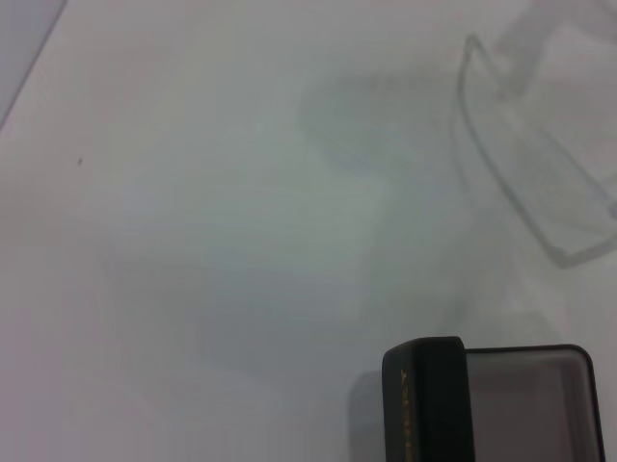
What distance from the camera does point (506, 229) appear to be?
0.951ft

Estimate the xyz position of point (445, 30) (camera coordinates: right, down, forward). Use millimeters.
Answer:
(82, -117, 339)

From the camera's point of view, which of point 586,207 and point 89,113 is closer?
point 586,207

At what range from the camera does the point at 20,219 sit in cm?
36.0

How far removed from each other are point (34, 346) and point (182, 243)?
0.327 ft

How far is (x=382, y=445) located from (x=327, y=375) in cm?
4.0

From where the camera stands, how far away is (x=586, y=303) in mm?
269

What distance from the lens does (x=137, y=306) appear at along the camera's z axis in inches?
12.71

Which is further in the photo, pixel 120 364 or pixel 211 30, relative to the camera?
pixel 211 30

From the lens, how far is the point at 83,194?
35.6 centimetres

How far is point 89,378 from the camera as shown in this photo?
1.034 feet

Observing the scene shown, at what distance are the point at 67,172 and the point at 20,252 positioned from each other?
5.5 cm

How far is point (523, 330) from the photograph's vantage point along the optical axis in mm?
271

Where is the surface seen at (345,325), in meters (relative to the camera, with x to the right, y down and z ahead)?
(0.022, 0.046, 0.292)

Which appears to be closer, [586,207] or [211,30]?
[586,207]

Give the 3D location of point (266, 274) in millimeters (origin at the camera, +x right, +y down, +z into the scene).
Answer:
(-19, 22, 312)

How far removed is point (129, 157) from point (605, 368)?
27.8cm

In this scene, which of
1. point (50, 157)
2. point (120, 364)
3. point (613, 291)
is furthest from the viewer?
point (50, 157)

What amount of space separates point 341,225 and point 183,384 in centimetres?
11.6

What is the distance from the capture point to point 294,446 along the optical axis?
0.910 ft

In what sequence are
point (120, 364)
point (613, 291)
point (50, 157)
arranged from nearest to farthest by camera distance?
point (613, 291)
point (120, 364)
point (50, 157)

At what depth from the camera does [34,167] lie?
0.370 metres

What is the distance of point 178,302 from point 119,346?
0.128 ft
